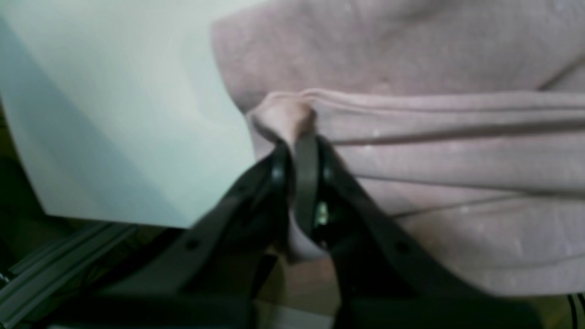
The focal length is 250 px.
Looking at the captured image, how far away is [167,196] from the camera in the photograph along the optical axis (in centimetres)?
16.7

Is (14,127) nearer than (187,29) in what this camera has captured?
No

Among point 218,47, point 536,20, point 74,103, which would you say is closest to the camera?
point 536,20

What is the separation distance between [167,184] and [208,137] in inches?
2.07

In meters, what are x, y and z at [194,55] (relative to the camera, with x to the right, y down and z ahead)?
(-0.051, -0.055, 0.121)

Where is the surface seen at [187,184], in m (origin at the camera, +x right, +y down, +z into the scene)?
(-0.069, 0.011, 0.157)

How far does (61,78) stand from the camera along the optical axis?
0.16 meters

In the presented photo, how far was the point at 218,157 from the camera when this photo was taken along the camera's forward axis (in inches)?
5.51

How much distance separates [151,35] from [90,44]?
0.05 metres

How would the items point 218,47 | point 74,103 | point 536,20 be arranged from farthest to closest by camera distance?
point 74,103, point 218,47, point 536,20

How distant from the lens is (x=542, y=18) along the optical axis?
7.9cm

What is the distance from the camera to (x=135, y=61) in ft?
0.44

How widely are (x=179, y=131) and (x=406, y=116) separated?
120 millimetres

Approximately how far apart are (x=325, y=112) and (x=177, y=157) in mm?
96

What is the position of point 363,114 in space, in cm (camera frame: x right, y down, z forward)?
(2.8, -2.3, 10.6)

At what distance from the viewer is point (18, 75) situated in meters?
0.17

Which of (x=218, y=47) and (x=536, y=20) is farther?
(x=218, y=47)

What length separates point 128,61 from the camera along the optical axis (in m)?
0.14

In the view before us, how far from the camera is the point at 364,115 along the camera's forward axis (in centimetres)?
10.6

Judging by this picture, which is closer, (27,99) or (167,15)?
(167,15)

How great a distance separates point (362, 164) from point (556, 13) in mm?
81

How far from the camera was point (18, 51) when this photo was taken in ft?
0.54

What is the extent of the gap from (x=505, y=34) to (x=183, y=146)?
155 millimetres
